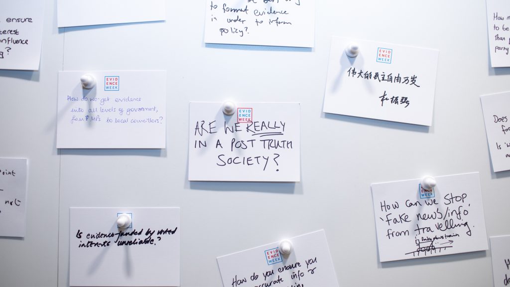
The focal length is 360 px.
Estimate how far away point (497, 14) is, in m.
0.498
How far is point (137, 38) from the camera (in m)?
0.481
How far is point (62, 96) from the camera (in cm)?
48.0
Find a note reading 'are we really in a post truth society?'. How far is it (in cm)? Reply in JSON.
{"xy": [244, 142], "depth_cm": 47.7}
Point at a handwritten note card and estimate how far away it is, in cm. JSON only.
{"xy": [381, 82], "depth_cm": 48.4}
